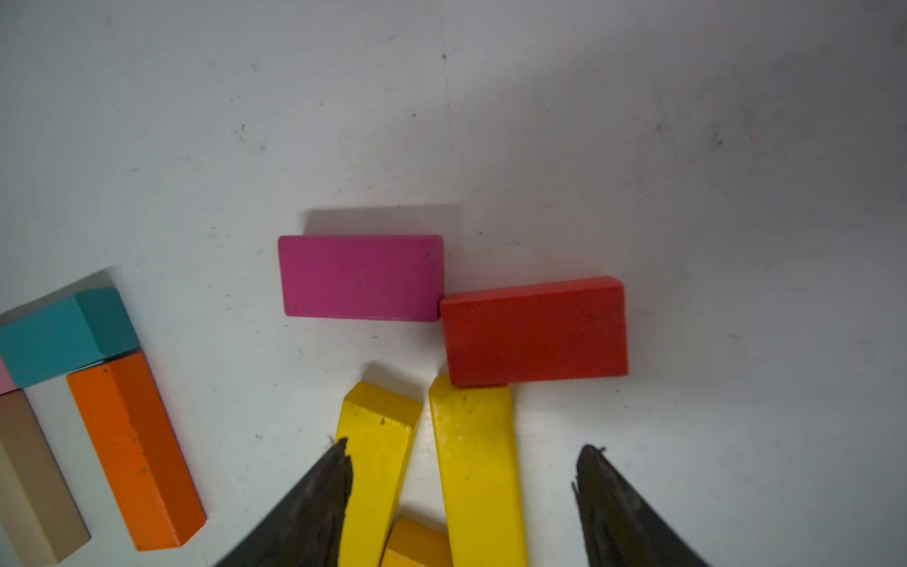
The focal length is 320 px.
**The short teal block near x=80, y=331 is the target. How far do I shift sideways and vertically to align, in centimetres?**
16.9 centimeters to the left, 0.8 centimeters up

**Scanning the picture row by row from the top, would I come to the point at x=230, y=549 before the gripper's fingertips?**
no

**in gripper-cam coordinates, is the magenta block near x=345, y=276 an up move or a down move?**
up

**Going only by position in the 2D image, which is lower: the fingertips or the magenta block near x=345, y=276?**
the fingertips

